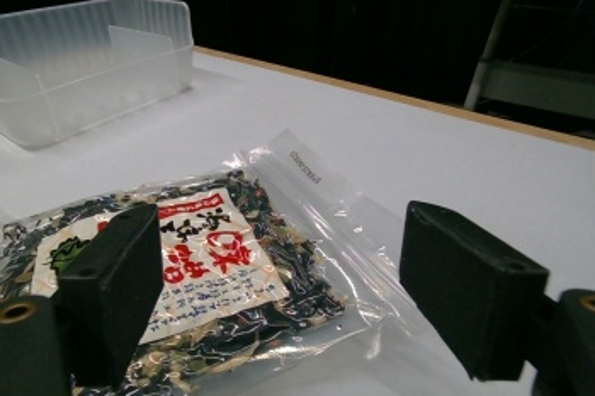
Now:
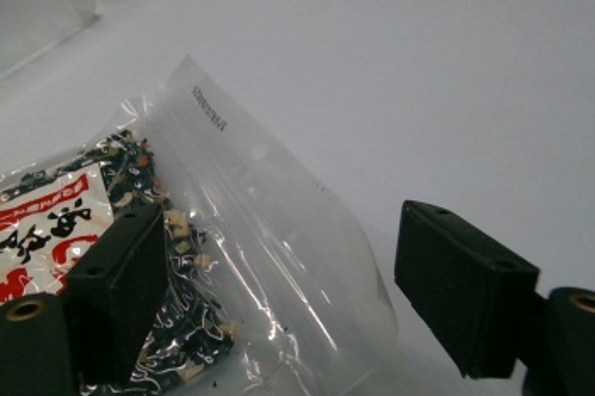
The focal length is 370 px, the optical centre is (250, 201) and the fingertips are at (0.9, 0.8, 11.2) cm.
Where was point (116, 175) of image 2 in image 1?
[241, 198]
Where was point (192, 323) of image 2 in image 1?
[317, 293]
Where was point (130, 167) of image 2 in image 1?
[251, 194]
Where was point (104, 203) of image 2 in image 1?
[238, 213]
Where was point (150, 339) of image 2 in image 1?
[290, 298]
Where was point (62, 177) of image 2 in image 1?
[198, 193]
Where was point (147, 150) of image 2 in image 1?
[259, 186]
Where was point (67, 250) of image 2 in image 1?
[217, 238]
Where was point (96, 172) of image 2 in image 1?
[225, 194]
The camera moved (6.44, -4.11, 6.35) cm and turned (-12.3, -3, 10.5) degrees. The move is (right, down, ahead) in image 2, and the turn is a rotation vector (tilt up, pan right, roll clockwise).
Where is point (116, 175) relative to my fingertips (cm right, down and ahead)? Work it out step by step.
In image 1: (241, 198)
Lens distortion: small
With the camera's turn undone = (241, 198) rotated by (12.3, 3, -10.5) degrees = (253, 118)
Shift in x = 253 - 116 = 137 px
Pixels from centre = 253 - 250 = 3 px
Depth = (focal length * move right - pixels from centre * move ahead) / shift = (370 * 6.44 - 3 * 6.35) / 137 = (2382.8 - 19.05) / 137 = 2363.75 / 137 = 17.3 cm
Right of the camera = (x - centre x) * depth / focal length = (116 - 250) * 17.3 / 370 = -6.3 cm
Down from the camera = (y - centre y) * depth / focal length = (175 - 201) * 17.3 / 370 = -1.2 cm
From the fingertips = (right, down, depth) - fingertips = (-6.3, -1.2, 17.3) - (0.9, 0.8, 11.2) = (-7.2, -2.0, 6.1) cm
Is that point where the fingertips would close? no
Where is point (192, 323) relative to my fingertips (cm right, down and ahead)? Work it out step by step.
In image 1: (317, 293)
Lens distortion: small
With the camera's turn undone = (317, 293) rotated by (12.3, 3, -10.5) degrees = (343, 198)
Shift in x = 343 - 192 = 151 px
Pixels from centre = 343 - 250 = 93 px
Depth = (focal length * move right - pixels from centre * move ahead) / shift = (370 * 6.44 - 93 * 6.35) / 151 = (2382.8 - 590.55) / 151 = 1792.25 / 151 = 11.9 cm
Right of the camera = (x - centre x) * depth / focal length = (192 - 250) * 11.9 / 370 = -1.9 cm
Down from the camera = (y - centre y) * depth / focal length = (323 - 201) * 11.9 / 370 = 3.9 cm
From the fingertips = (right, down, depth) - fingertips = (-1.9, 3.9, 11.9) - (0.9, 0.8, 11.2) = (-2.8, 3.1, 0.7) cm
Is that point where the fingertips would close? no
